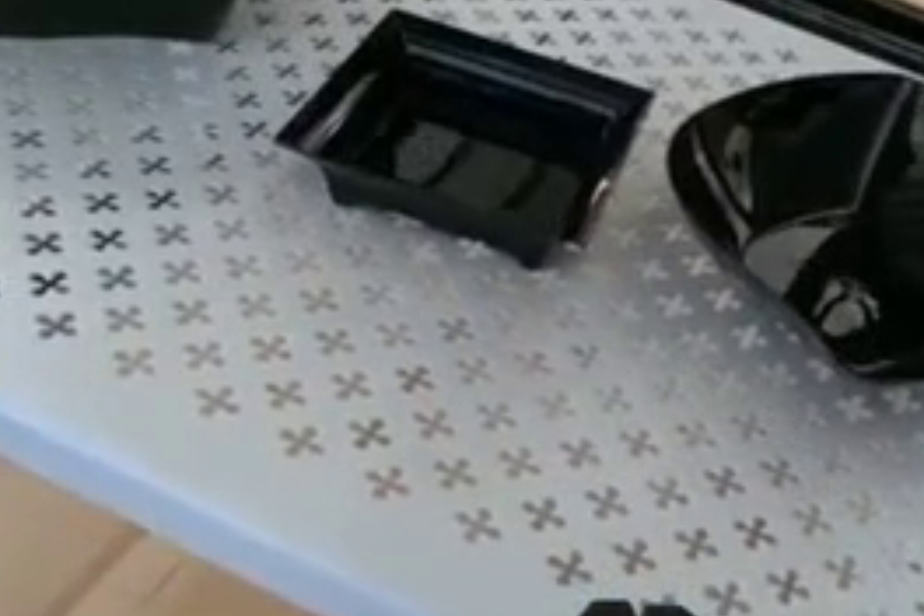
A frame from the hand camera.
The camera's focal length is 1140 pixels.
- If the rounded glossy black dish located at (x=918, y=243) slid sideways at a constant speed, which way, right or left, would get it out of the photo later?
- left
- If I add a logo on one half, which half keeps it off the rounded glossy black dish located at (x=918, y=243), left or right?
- left
